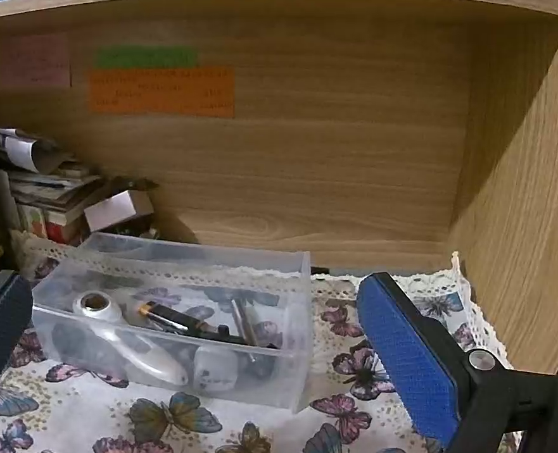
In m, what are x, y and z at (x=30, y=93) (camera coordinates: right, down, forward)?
(-0.365, -0.193, 0.471)

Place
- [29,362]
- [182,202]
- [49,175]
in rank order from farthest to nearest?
[182,202]
[49,175]
[29,362]

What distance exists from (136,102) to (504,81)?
1.508ft

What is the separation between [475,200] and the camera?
44.3 centimetres

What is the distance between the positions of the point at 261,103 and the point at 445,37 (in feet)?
0.845

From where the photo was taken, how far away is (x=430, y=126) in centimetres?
47.3

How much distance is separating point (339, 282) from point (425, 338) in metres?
0.410

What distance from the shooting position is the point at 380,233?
539 mm

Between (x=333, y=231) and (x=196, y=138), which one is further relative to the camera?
(x=333, y=231)

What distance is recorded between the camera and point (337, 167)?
19.83 inches

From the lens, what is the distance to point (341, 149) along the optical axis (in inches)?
19.43

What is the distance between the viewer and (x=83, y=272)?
1.472 ft

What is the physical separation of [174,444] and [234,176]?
34.6 cm

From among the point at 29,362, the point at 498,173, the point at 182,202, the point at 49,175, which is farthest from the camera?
the point at 182,202

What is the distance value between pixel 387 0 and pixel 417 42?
0.185 m

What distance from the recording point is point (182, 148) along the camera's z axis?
0.502 meters

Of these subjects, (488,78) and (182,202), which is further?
(182,202)

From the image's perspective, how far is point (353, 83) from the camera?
457 millimetres

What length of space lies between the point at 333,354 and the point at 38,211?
1.269 feet

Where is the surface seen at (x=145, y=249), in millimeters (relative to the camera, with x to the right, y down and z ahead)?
(-154, 29, 439)

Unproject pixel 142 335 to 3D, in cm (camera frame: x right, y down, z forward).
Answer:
(-10.4, 8.9, 29.0)

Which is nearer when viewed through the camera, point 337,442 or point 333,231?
point 337,442

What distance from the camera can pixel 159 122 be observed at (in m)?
0.488
